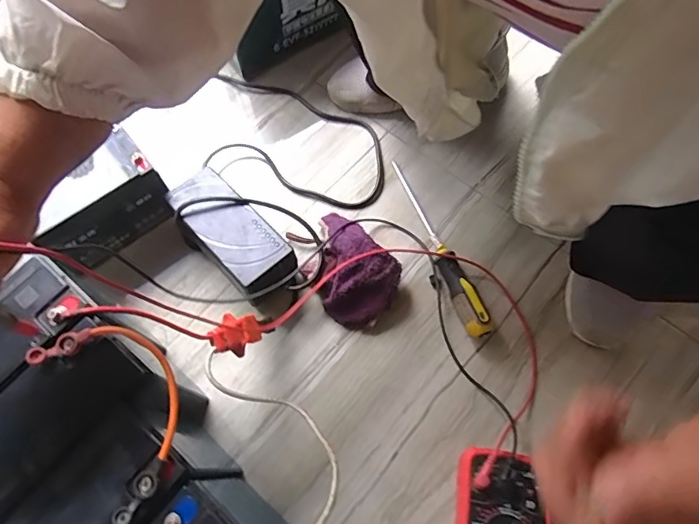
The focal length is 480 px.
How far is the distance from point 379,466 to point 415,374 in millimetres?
104

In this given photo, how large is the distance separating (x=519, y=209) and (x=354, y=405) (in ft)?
1.032

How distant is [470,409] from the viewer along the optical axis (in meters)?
0.516

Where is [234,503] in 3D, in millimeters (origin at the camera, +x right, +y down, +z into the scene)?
(-116, 243, 480)

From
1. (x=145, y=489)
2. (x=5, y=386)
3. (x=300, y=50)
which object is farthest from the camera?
(x=300, y=50)

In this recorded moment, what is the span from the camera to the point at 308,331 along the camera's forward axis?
553mm

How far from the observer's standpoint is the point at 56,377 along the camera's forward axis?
14.58 inches

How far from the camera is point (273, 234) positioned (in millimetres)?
535

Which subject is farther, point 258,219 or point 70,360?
point 258,219

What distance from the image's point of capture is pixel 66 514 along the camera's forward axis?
0.329m

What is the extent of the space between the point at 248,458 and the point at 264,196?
319mm

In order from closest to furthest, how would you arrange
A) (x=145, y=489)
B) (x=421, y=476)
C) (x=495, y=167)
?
(x=145, y=489) → (x=421, y=476) → (x=495, y=167)

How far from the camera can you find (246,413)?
0.519 meters

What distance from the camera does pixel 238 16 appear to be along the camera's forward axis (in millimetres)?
332

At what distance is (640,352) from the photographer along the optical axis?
543 millimetres

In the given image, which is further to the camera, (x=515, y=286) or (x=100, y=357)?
(x=515, y=286)

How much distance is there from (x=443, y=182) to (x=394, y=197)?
6.9 centimetres

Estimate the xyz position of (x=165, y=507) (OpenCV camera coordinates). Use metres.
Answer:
(-0.129, 0.171, 0.334)

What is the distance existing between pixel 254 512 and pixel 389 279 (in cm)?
27.7

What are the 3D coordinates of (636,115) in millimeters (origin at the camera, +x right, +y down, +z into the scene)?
(122, -62, 205)

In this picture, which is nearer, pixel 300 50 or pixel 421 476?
pixel 421 476

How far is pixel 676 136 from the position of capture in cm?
20.2

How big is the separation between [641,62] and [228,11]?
25.7cm
